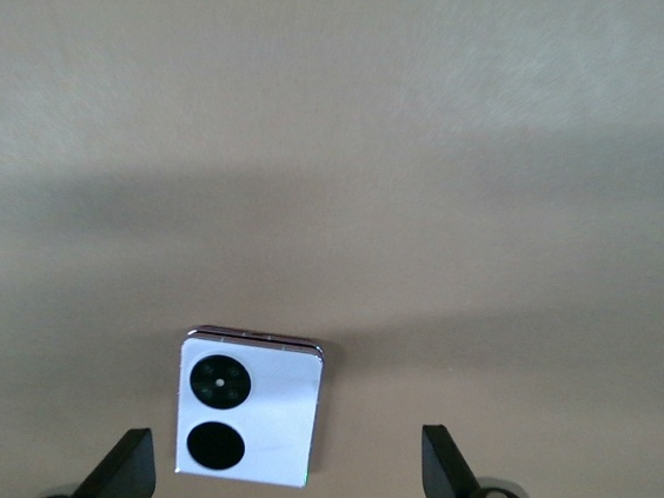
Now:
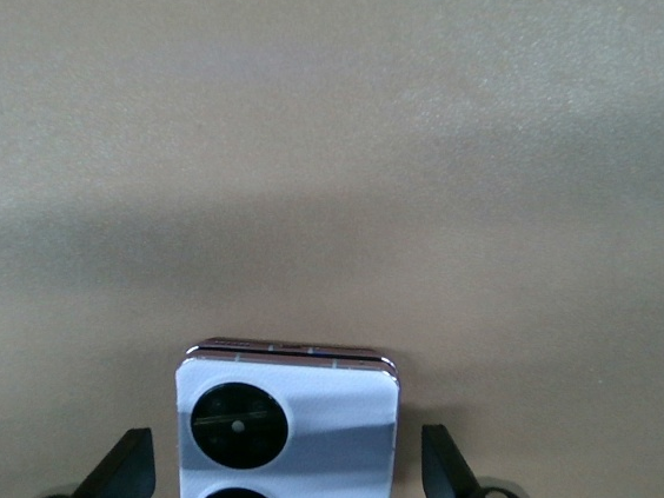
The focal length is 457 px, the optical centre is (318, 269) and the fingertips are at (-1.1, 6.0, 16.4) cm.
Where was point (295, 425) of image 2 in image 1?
[256, 384]
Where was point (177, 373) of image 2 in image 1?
[182, 346]
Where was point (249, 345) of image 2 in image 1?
[229, 331]
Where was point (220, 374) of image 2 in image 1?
[210, 349]
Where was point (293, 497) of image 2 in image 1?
[251, 430]
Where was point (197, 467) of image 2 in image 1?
[191, 407]
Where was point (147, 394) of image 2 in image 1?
[159, 360]
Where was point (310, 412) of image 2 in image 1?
[265, 377]
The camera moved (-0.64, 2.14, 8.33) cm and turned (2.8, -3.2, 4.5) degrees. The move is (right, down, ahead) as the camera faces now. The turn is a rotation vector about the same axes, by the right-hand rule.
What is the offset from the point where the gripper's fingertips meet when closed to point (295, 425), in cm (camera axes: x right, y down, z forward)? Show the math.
Match in image 1: (256, 384)
Lens distortion: small
Corrected for the turn = (256, 384) rotated by (-2.8, 3.2, -4.5) degrees = (291, 411)
Shift in y = 411 - 425 = -14 px
Pixels from centre = 411 - 269 = 142 px
Depth = (focal length * move down - pixels from centre * move ahead) / shift = (457 * 2.14 - 142 * 8.33) / (-14) = (977.98 - 1182.86) / (-14) = -204.88 / (-14) = 14.6 cm
Right of the camera = (x - centre x) * depth / focal length = (295 - 318) * 14.6 / 457 = -0.7 cm
Down from the camera = (y - centre y) * depth / focal length = (425 - 269) * 14.6 / 457 = 5.0 cm
Offset = (right, down, depth) - fingertips = (-0.7, 5.0, 14.6) - (-1.1, 6.0, 16.4) = (0.4, -1.0, -1.8) cm
Between the fingers? maybe
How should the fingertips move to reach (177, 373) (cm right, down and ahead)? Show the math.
Match in image 1: (182, 346)
Lens distortion: small
Corrected for the turn = (182, 346) rotated by (-2.8, 3.2, -4.5) degrees = (215, 377)
Shift in x = 215 - 177 = 38 px
Pixels from centre = 215 - 318 = -103 px
Depth = (focal length * move right - pixels from centre * move ahead) / shift = (457 * (-0.64) - (-103) * 8.33) / 38 = (-292.48 - (-857.99)) / 38 = 565.51 / 38 = 14.9 cm
Right of the camera = (x - centre x) * depth / focal length = (177 - 318) * 14.9 / 457 = -4.6 cm
Down from the camera = (y - centre y) * depth / focal length = (373 - 269) * 14.9 / 457 = 3.4 cm
Offset = (right, down, depth) - fingertips = (-4.6, 3.4, 14.9) - (-1.1, 6.0, 16.4) = (-3.5, -2.6, -1.5) cm
Between the fingers? no
